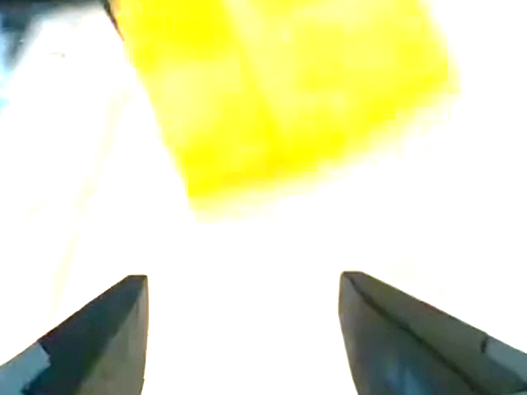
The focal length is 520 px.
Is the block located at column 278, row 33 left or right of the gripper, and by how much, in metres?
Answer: 0.004 m right.
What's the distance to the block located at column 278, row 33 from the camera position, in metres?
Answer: ~0.085 m.
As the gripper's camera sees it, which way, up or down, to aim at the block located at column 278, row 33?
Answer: Up.
